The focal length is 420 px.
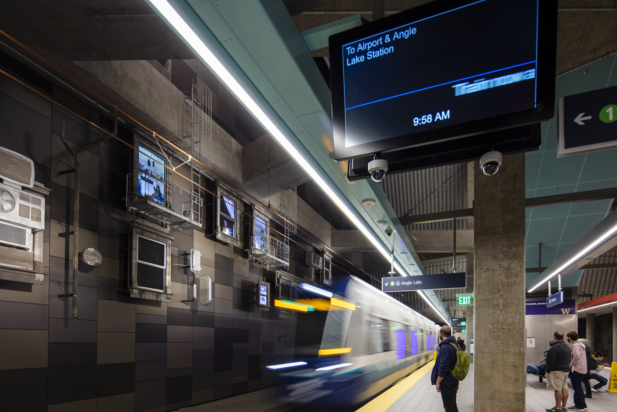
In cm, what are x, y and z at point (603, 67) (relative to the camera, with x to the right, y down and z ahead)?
(567, -265, 788)

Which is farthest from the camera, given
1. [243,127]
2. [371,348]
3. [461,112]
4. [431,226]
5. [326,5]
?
[431,226]

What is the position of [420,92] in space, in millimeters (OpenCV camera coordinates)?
(780, -792, 2905)

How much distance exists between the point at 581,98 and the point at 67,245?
7.10 m

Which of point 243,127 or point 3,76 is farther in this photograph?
point 243,127

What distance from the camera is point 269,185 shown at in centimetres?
1179

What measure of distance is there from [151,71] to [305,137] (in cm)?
518

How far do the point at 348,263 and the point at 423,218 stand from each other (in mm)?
11717

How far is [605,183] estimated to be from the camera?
11711 mm

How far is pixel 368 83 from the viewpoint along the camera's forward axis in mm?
3111

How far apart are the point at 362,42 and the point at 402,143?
2.82ft

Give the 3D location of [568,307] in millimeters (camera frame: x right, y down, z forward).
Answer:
(10073, 3915, 15769)

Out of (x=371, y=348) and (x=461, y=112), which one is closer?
(x=461, y=112)

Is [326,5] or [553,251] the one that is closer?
[326,5]

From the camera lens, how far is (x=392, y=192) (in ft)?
45.2

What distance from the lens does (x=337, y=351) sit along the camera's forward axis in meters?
7.24

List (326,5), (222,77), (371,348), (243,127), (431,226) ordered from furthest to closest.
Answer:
(431,226)
(243,127)
(371,348)
(326,5)
(222,77)

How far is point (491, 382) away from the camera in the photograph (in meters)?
6.85

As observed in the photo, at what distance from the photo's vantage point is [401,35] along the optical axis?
2.99 metres

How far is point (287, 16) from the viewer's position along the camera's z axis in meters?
3.37

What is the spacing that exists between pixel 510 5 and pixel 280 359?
252 inches

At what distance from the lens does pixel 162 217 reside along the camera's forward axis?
864 cm

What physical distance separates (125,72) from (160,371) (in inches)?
228
